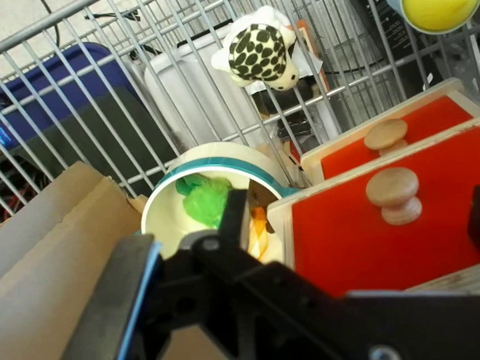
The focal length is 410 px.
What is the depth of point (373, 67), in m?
1.029
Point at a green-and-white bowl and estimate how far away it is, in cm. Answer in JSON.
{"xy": [232, 154], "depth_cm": 32.9}
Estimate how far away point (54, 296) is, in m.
0.306
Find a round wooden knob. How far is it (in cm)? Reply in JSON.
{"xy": [392, 187], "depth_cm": 20.3}
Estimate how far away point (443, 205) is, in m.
0.194
